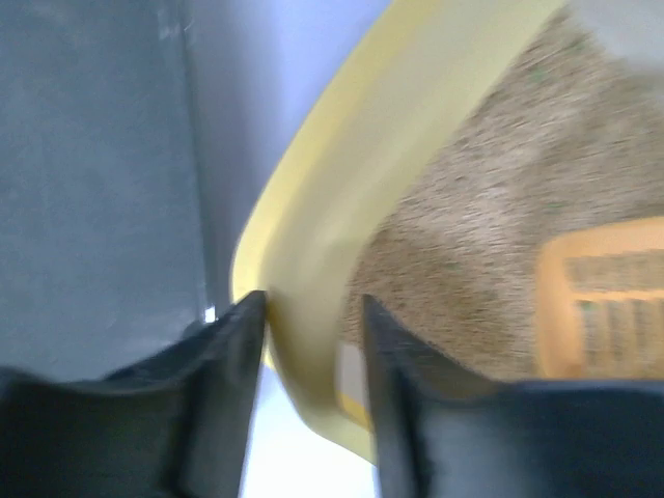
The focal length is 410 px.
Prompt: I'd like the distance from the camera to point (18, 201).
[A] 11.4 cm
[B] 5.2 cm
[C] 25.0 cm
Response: C

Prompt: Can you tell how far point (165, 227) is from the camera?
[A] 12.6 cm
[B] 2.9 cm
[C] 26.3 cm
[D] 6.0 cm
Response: C

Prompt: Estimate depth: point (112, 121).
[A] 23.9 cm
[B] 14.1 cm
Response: A

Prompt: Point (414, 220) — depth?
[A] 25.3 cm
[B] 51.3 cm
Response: A

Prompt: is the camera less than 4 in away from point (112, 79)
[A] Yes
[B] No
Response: B

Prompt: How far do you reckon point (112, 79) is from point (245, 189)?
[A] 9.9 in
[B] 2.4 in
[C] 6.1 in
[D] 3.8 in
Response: D

